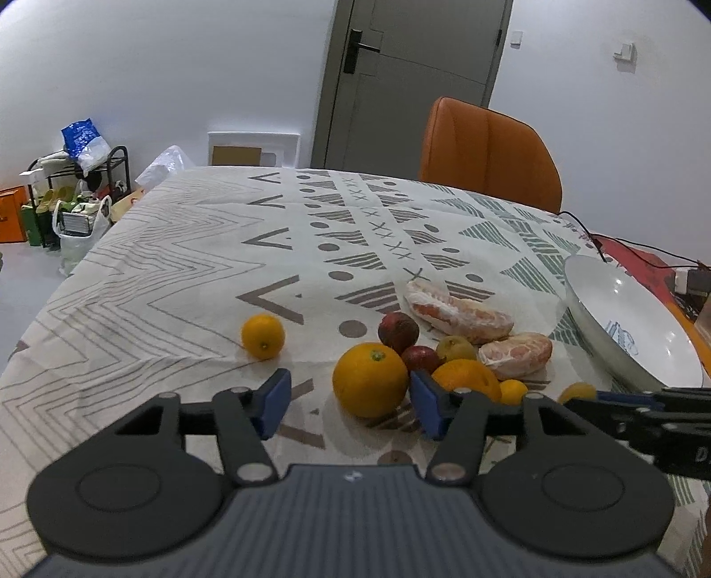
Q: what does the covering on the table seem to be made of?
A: fabric, by the look of it
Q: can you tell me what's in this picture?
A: a black gripper is reaching over a table with a patterned cloth, where oranges and other small fruit-like items sit near a white bowl, with a chair and a grey door behind.
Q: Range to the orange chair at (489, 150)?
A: 74.8 cm
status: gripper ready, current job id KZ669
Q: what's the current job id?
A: KZ669
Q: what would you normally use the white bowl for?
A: holding or serving food
